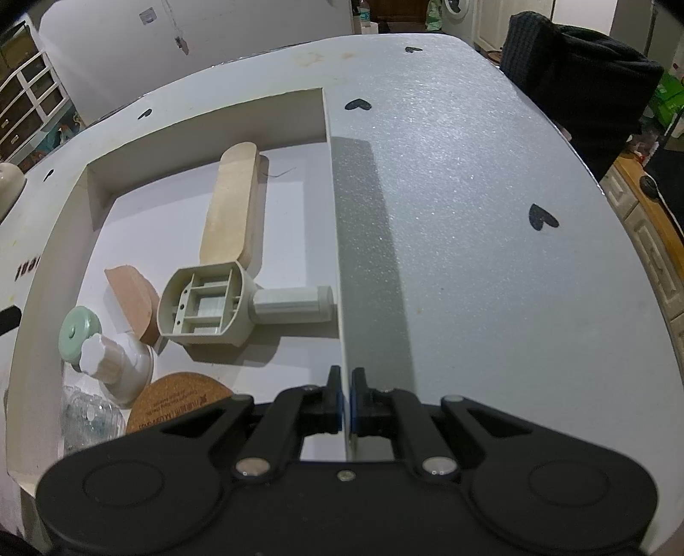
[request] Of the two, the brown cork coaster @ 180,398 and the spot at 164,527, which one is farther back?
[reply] the brown cork coaster @ 180,398
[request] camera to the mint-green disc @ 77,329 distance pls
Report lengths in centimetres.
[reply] roughly 18.4 centimetres
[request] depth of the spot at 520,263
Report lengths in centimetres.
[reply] roughly 19.0 centimetres
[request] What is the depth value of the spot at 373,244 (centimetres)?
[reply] roughly 20.6 centimetres
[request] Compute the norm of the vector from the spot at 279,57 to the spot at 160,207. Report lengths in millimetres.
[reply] roughly 317 millimetres
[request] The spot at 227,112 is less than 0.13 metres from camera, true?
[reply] no
